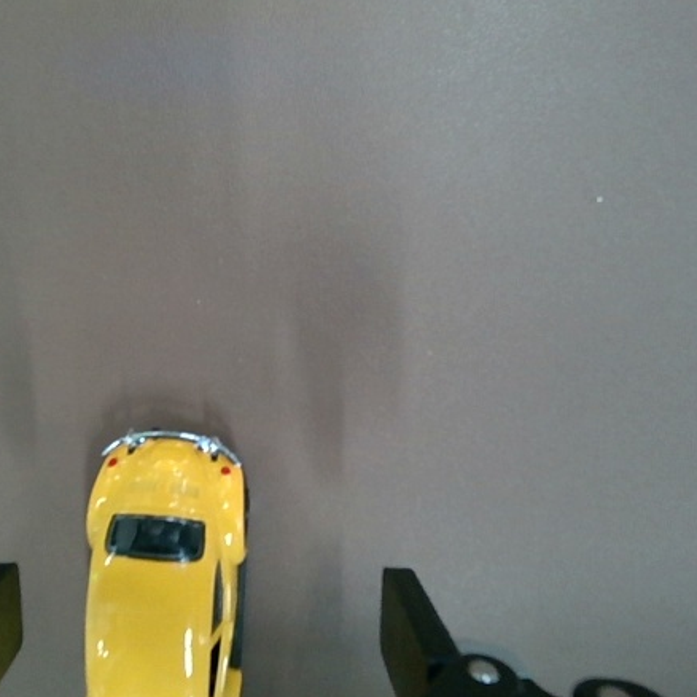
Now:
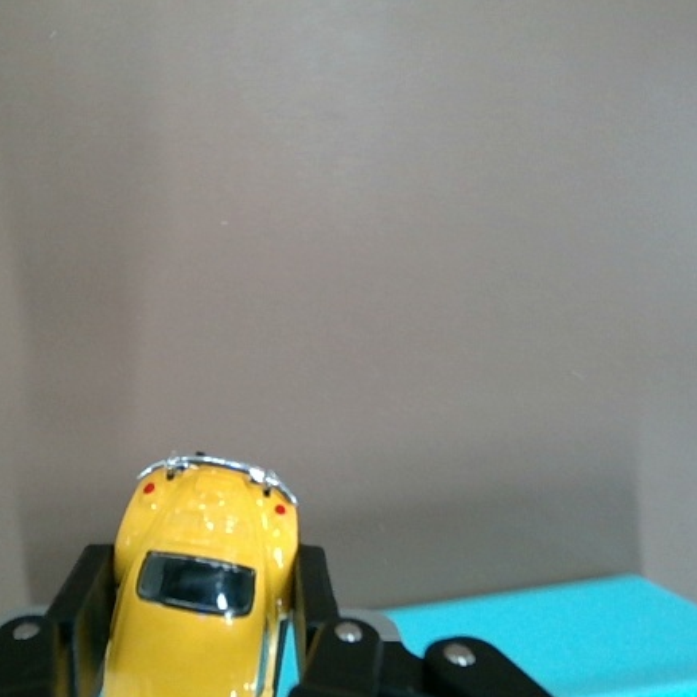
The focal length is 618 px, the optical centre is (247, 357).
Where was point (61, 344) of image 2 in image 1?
[299, 389]
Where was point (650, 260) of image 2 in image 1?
out of view
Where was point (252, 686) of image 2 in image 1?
moved
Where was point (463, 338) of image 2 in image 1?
out of view
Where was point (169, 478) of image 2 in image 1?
moved
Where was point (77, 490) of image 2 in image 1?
[299, 620]
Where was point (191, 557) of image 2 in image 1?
moved
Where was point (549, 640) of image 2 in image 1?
out of view
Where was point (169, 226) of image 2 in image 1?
[504, 204]
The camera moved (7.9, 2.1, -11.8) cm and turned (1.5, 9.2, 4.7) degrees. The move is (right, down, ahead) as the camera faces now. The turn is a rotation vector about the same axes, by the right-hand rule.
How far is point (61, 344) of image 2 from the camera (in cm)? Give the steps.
In image 1: (299, 389)
Lens distortion: small
With the camera's turn undone = (299, 389) rotated by (-1.5, -9.2, -4.7) degrees = (203, 405)
Shift in x = 203 - 61 = 142 px
Pixels from centre = 203 - 247 = -44 px
Depth = (focal length * move right - pixels from centre * move ahead) / shift = (618 * 7.9 - (-44) * (-11.8)) / 142 = (4882.2 - 519.2) / 142 = 4363 / 142 = 30.7 cm
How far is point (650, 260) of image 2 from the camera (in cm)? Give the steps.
In image 1: out of view, so can't triangulate
Depth ~ 32.6 cm
